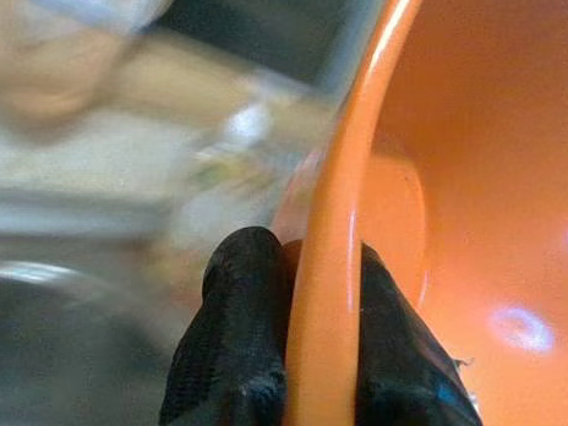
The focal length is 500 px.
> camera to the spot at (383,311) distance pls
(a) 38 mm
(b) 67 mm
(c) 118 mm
(b)
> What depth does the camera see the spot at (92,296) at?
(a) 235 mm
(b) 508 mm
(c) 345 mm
(c)
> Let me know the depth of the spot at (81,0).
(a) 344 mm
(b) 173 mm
(a)
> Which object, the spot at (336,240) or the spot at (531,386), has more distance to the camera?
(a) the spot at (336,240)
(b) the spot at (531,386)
(b)
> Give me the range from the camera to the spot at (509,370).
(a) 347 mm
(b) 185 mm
(b)
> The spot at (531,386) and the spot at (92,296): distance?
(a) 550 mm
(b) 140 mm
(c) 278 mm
(c)
